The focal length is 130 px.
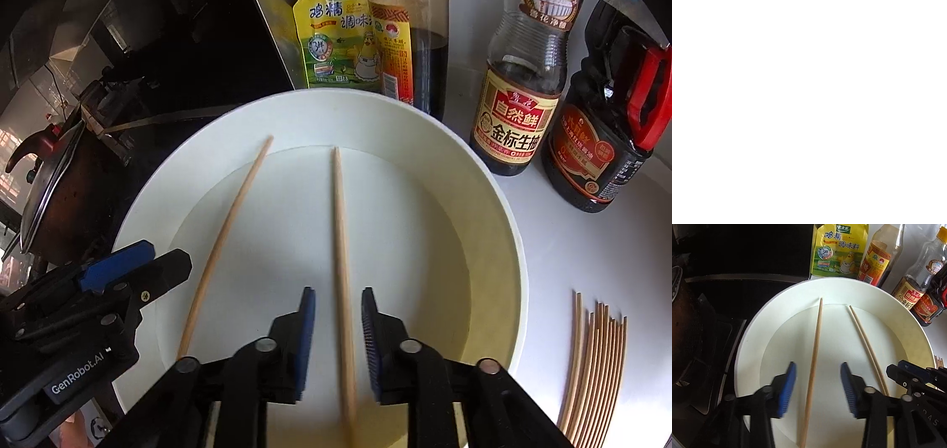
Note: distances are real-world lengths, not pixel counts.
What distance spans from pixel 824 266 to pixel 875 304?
0.17 m

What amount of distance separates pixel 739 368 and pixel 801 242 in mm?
251

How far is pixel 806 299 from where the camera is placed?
0.703 ft

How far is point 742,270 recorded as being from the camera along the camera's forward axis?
0.29m

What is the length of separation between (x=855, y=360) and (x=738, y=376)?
166 mm

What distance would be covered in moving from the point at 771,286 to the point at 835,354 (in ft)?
0.74

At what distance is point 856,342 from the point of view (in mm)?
208

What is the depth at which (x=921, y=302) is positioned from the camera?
23.6cm

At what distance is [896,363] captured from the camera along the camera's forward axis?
193 mm

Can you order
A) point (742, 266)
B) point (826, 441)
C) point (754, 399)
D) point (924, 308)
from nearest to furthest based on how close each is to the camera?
point (754, 399)
point (826, 441)
point (924, 308)
point (742, 266)

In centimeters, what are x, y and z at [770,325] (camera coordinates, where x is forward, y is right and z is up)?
(18.7, -5.8, 1.5)

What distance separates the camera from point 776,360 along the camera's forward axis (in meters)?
0.19

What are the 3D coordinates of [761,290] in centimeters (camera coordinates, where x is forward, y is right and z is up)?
(28.8, -12.0, 10.8)

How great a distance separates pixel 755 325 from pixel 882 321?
22.9cm

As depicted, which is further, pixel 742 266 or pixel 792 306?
pixel 742 266

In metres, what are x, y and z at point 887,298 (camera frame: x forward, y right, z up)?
(0.197, 0.140, 0.067)

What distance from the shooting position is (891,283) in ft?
0.90

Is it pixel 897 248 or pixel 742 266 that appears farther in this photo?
pixel 742 266

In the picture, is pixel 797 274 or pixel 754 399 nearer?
pixel 754 399

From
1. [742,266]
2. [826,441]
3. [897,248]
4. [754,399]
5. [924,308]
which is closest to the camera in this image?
[754,399]

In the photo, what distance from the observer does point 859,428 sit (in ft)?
0.47

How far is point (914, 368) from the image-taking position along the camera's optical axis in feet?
0.39

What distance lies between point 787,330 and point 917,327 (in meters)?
0.23
